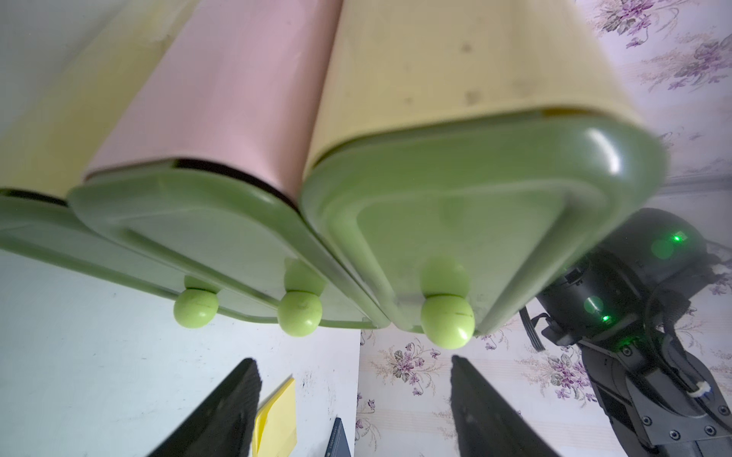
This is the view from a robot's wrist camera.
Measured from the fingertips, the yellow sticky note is 269 millimetres away.
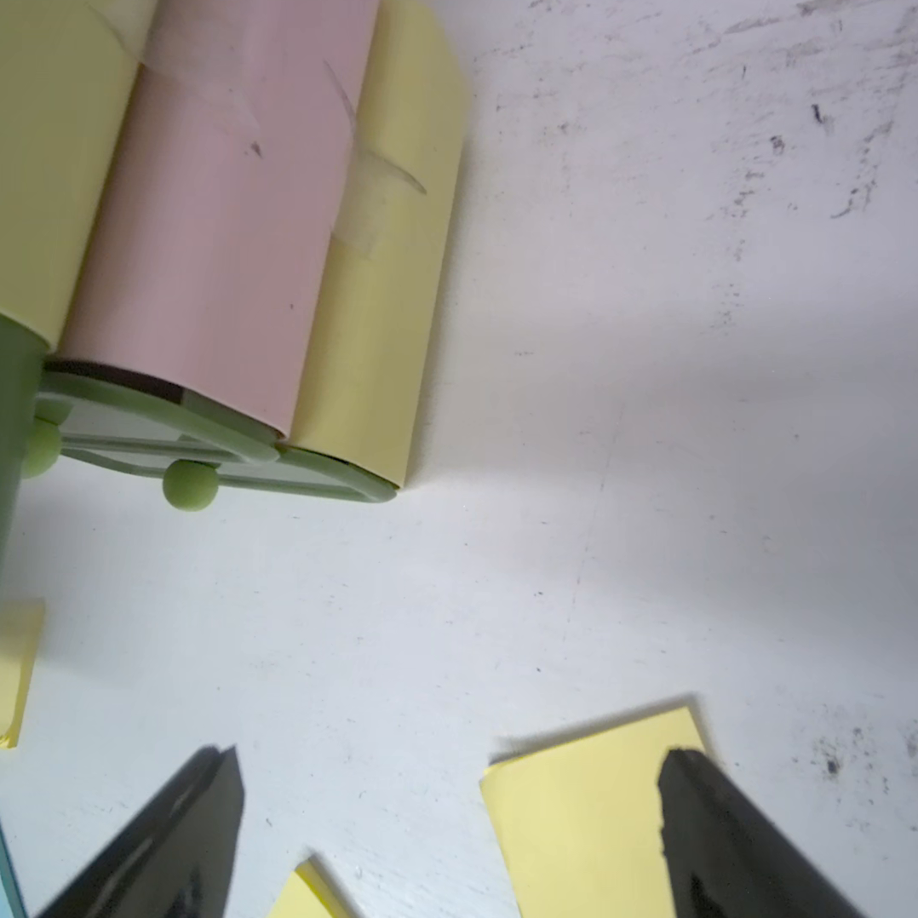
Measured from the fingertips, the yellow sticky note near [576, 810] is 131 millimetres away.
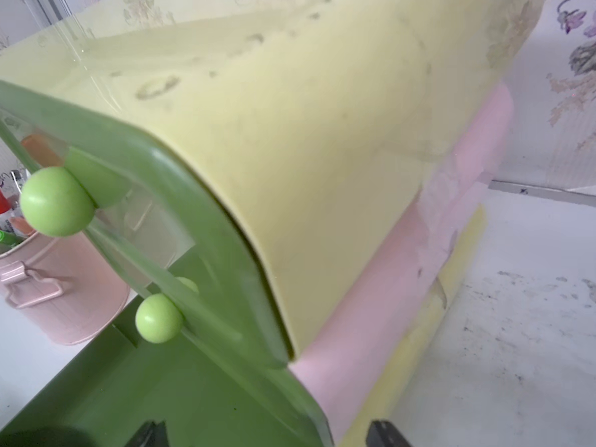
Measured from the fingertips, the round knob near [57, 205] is 96 millimetres away.
